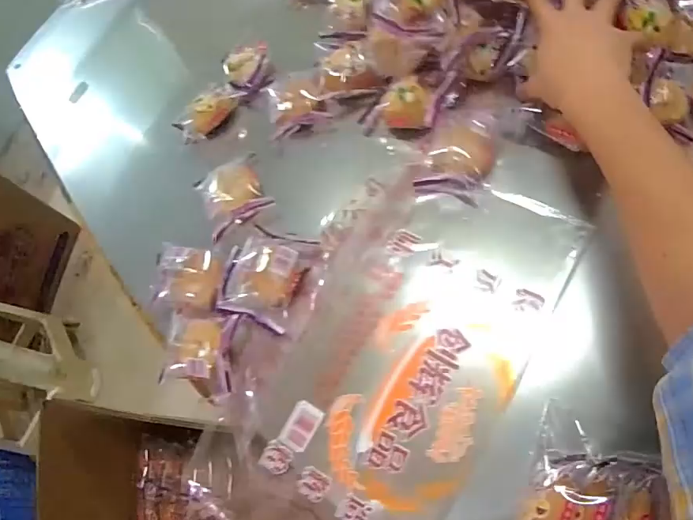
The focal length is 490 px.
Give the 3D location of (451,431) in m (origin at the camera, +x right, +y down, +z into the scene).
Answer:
(0.078, 0.133, 0.355)

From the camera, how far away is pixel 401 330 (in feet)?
1.318

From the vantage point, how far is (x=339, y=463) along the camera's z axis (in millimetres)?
380

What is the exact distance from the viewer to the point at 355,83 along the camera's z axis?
520 millimetres

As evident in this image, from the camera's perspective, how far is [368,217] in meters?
0.455

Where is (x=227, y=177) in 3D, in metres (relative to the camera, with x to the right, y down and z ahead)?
(-0.127, -0.086, 0.497)

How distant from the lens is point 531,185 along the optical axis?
421 mm

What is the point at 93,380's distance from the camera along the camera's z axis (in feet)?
4.290

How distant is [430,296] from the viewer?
0.404 m

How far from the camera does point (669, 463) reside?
0.184 metres

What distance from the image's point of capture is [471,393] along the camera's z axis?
0.361 m
